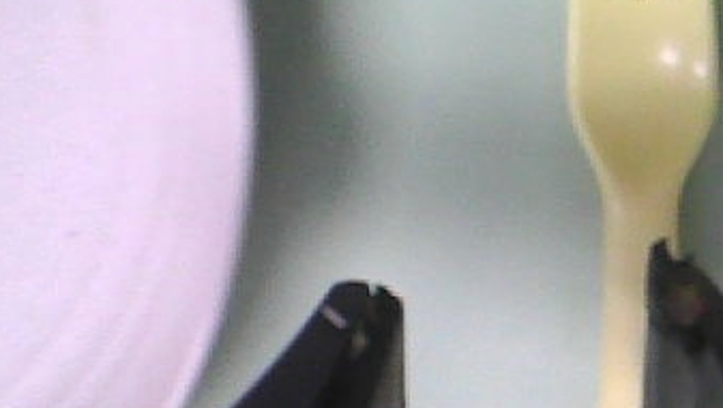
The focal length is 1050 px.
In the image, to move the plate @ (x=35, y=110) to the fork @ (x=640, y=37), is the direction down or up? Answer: Up.
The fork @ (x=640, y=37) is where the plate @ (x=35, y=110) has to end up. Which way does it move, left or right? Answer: Right.
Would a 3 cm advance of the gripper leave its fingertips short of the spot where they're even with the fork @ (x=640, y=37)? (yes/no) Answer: Yes.
